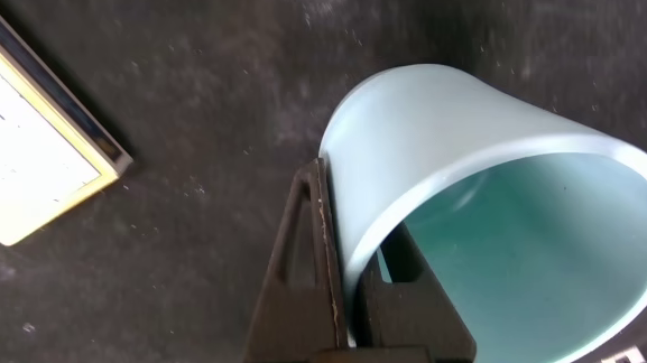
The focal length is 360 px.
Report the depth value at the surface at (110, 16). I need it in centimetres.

12.6 centimetres

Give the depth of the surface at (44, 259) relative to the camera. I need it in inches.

6.6 inches

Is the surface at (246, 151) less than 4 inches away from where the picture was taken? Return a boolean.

false

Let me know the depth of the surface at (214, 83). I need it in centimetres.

14.4 centimetres

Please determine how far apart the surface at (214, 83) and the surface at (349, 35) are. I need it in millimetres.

57 millimetres

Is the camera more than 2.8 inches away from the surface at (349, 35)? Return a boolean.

true

